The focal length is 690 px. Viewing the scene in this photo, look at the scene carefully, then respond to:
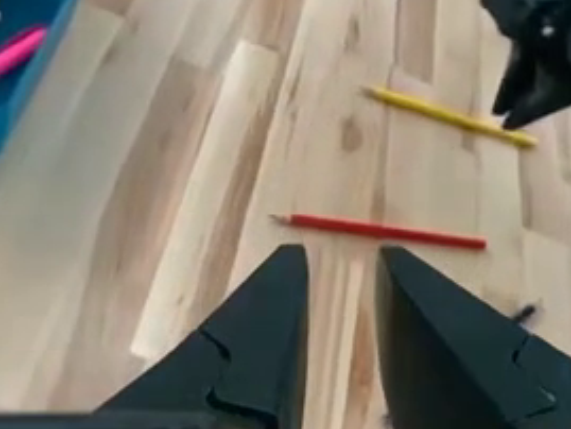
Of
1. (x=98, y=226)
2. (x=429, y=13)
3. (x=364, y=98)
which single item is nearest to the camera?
(x=98, y=226)

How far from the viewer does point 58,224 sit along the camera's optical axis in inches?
16.35

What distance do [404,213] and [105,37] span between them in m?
0.260

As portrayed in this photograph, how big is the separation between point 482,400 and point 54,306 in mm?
360

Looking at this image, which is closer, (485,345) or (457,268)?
(485,345)

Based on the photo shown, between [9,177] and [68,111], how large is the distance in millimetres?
65

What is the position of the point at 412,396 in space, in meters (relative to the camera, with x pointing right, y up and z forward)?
(0.015, -0.022, 0.084)

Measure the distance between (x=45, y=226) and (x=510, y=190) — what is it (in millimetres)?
376

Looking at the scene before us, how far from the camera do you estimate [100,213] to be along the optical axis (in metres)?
0.429

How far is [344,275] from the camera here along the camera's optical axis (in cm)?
47.3

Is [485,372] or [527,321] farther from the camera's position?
[527,321]

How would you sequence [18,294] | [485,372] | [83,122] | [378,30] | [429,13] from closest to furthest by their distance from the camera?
[485,372] < [18,294] < [83,122] < [378,30] < [429,13]

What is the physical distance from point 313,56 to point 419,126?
10.8 cm

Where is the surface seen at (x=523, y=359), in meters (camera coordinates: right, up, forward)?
(0.024, -0.014, 0.069)

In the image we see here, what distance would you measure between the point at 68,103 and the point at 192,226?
0.395 ft

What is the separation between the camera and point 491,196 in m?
0.569

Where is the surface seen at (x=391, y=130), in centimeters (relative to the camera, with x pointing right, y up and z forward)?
(8.8, 7.0, 56.6)

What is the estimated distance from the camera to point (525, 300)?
0.522 metres

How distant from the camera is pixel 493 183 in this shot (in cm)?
57.7

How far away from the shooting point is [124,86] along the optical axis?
1.599ft

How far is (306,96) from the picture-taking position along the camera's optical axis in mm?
549

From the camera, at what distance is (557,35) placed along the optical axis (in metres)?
0.408

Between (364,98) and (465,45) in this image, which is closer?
(364,98)
